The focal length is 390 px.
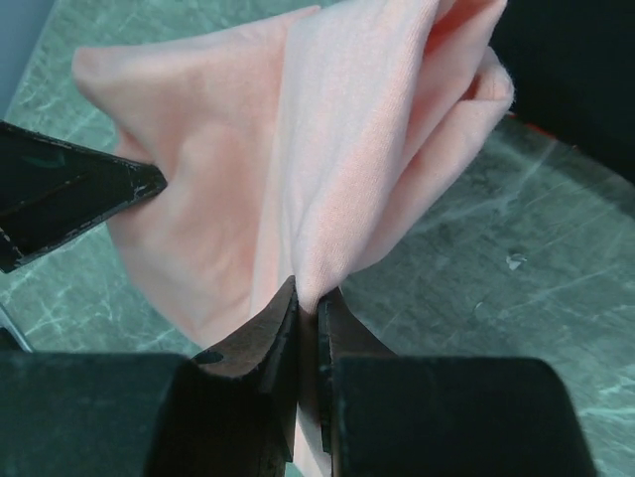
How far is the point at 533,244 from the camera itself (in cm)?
25.5

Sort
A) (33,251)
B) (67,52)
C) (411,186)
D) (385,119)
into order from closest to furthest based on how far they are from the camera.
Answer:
(385,119)
(411,186)
(33,251)
(67,52)

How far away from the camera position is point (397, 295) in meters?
0.29

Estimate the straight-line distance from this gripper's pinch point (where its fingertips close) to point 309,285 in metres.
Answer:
0.03

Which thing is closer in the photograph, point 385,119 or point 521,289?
point 385,119

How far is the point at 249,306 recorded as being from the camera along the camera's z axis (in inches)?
9.08

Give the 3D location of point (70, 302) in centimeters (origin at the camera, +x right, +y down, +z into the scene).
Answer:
(-27.7, 7.2, 42.1)

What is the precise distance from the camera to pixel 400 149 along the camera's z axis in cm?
11.6

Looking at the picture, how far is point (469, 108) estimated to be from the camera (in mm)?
135

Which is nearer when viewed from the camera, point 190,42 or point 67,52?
point 190,42

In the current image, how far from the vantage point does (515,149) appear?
0.839ft

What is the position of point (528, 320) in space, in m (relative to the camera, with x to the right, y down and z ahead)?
(0.135, 0.056, 0.258)

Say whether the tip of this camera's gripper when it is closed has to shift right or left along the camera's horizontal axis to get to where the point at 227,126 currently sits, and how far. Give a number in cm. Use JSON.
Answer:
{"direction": "left", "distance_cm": 4.7}

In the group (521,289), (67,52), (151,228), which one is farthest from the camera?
(67,52)

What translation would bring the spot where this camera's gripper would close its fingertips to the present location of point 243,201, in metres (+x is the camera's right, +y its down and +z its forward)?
(-0.041, -0.039, 0.073)

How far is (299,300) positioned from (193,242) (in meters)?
0.13

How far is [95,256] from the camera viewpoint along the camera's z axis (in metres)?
0.40

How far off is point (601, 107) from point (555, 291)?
127mm

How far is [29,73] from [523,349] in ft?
1.82

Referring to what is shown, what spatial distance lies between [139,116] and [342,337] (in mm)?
180

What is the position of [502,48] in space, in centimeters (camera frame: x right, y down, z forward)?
(8.3, -8.8, 18.0)

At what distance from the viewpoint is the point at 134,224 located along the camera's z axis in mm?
231

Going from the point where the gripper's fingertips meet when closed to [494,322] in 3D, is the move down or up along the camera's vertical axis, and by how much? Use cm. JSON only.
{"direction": "down", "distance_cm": 4.0}

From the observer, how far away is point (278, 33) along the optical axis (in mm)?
185

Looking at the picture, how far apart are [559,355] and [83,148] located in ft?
1.01

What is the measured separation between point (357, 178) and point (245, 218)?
12.3cm
